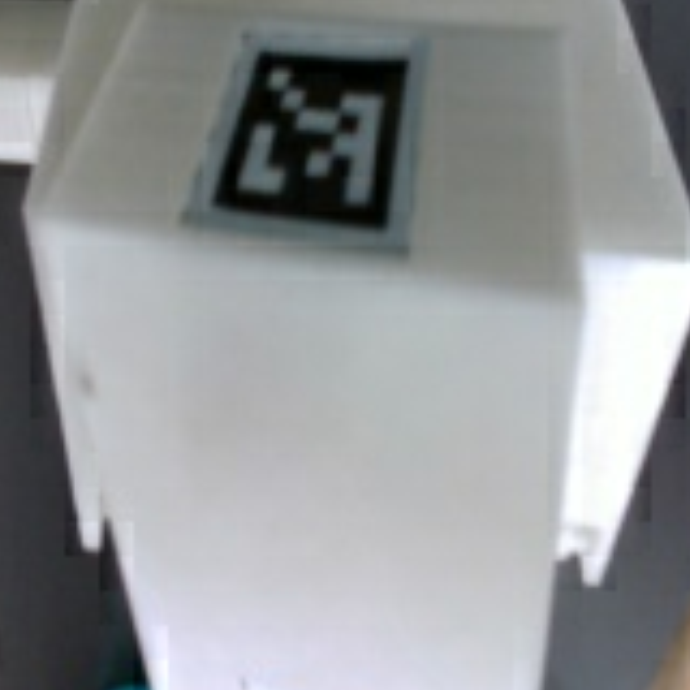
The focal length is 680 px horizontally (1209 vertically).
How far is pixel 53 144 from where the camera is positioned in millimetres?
121

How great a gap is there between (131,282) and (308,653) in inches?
1.59

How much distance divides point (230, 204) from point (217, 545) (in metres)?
0.029

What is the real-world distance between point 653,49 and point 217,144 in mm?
233

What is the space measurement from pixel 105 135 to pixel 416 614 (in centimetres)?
5.1

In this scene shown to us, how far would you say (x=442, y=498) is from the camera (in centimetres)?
7.9

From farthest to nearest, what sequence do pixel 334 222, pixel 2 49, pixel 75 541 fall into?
pixel 75 541 > pixel 2 49 > pixel 334 222

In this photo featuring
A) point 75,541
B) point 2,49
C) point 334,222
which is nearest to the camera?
point 334,222

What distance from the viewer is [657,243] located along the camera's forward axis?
0.126 meters

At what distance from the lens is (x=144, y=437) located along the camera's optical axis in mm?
86

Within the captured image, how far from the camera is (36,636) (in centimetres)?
41.9

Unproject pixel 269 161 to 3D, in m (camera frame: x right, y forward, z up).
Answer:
(-0.009, 0.078, 0.012)

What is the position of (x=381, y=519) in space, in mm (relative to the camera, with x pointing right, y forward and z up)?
(4, 83, -12)

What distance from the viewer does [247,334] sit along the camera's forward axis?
0.246 ft

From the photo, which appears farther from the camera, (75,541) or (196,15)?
(75,541)

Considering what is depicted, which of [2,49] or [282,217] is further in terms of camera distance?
[2,49]

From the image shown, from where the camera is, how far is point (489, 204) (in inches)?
2.81

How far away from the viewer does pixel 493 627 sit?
0.087m

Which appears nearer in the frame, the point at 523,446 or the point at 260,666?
the point at 523,446

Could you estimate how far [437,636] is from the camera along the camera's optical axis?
90mm

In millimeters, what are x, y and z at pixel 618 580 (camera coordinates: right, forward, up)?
(159, 410, -77)

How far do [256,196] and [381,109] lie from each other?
0.016m

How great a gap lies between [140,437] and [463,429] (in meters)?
0.041
